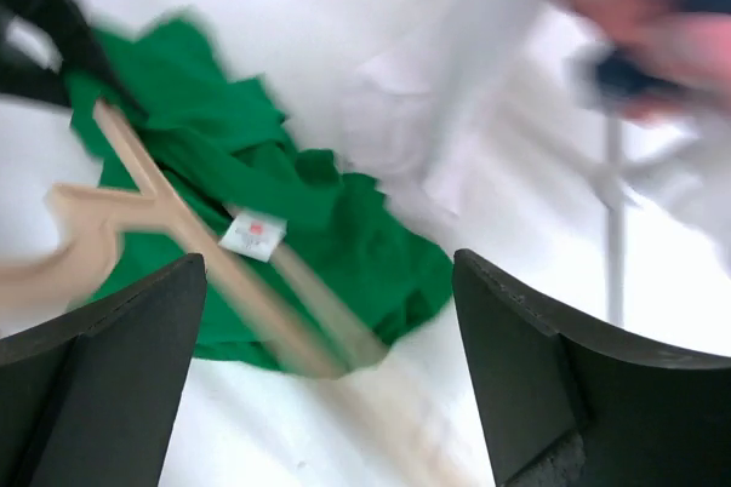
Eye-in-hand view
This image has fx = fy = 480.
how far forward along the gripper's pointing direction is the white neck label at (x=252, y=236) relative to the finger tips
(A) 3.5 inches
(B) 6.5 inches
(A)
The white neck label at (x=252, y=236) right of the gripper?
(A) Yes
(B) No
(B)
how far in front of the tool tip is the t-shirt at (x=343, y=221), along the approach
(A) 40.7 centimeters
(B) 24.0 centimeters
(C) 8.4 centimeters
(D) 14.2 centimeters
(D)
